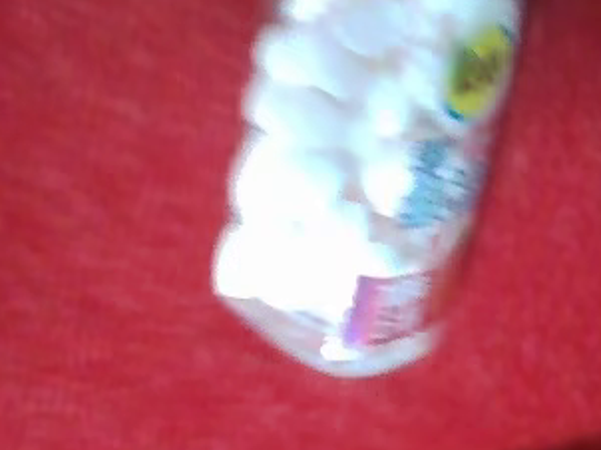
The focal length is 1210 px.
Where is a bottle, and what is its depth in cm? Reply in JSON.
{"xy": [383, 56], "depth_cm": 18.6}
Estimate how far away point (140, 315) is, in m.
0.223
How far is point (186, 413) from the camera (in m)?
0.232
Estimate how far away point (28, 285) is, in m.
0.219
